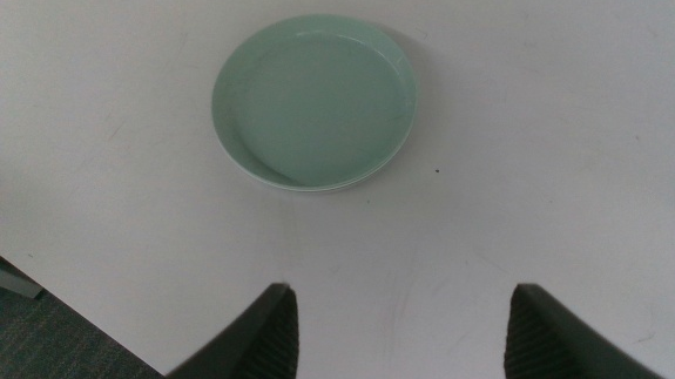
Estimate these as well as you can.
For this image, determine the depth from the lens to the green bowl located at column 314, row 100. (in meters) 0.50 m
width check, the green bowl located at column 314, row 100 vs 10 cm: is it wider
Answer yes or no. yes
